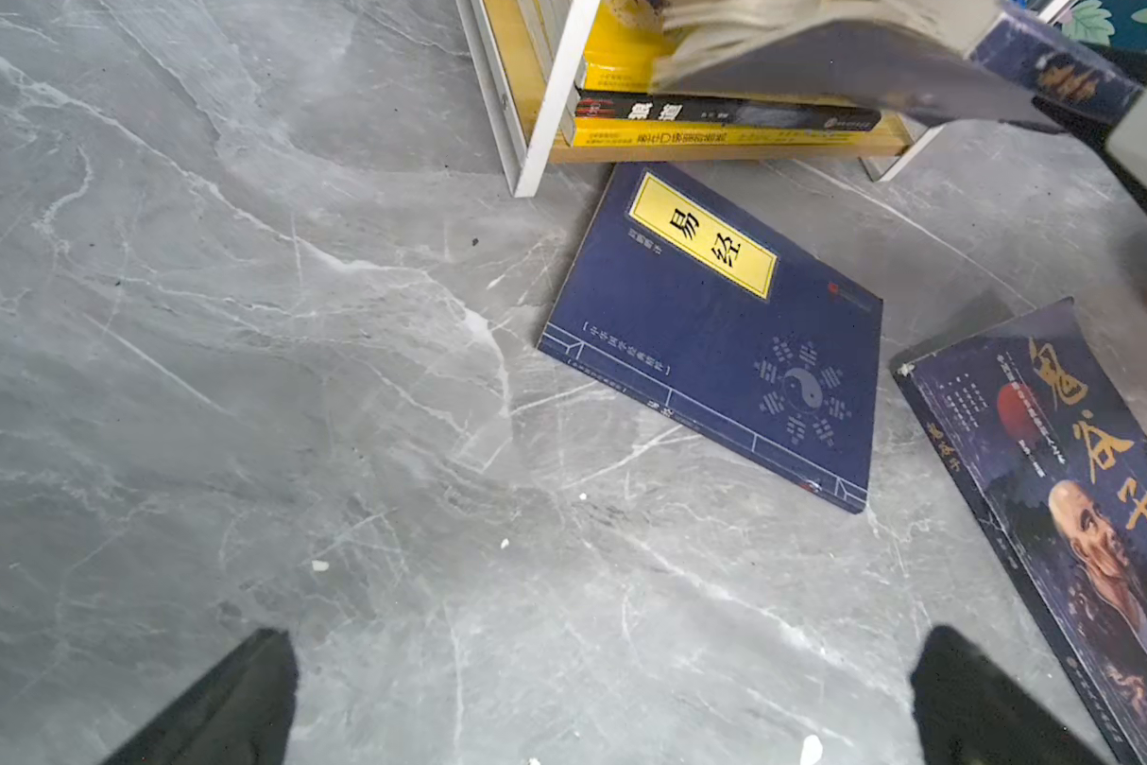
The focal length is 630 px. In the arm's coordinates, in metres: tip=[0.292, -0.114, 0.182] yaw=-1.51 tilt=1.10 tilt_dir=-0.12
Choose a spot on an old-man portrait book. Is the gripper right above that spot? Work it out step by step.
Old-man portrait book: pixel (1083, 514)
Spot straight below the gripper: (441, 731)
Error right in the image ≈ 0.353 m
Error up in the image ≈ 0.102 m
Image right, in the arm's axes = (cos(yaw), sin(yaw)) = (cos(-1.51), sin(-1.51)) = (0.061, -0.998)
Image up, in the arm's axes = (-sin(yaw), cos(yaw)) = (0.998, 0.061)
Move = error right · image right + error up · image up = 0.353 · (0.061, -0.998) + 0.102 · (0.998, 0.061) = (0.123, -0.346) m
Target = tip + move = (0.292, -0.114) + (0.123, -0.346) = (0.415, -0.460) m
Distance to move = √(0.123² + (-0.346)²) = 0.367 m
Lined up (within 0.02 m)? 0.367 ≥ 0.02, so no
